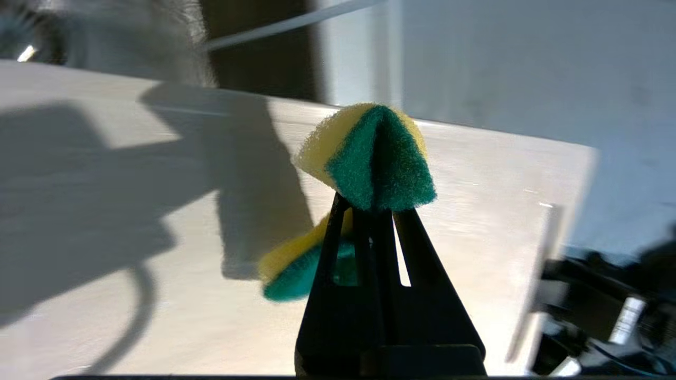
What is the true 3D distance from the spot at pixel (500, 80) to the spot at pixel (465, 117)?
77 millimetres
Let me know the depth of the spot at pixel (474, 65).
548 millimetres
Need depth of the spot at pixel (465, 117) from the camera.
583 millimetres
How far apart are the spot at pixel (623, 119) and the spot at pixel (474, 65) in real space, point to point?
226 millimetres
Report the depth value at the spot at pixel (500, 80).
541 millimetres
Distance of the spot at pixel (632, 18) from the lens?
453 millimetres
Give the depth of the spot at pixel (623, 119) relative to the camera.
497 millimetres
